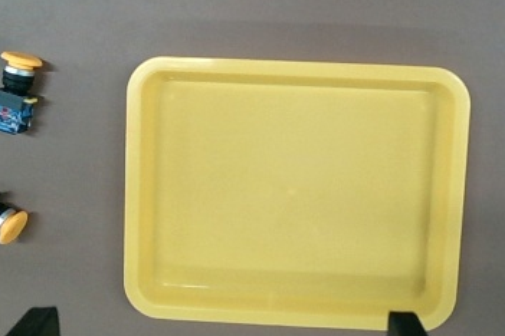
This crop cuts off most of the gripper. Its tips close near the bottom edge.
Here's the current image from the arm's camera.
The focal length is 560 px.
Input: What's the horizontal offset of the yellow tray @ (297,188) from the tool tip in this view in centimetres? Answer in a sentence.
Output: Measured left/right from the fingertips, the yellow tray sits 4.6 centimeters to the right.
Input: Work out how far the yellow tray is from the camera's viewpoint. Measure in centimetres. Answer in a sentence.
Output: The distance between the lens and the yellow tray is 57.5 centimeters.
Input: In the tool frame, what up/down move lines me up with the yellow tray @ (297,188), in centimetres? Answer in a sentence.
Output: The gripper's vertical error to the yellow tray @ (297,188), expressed in its own frame, is 5.6 centimeters down.
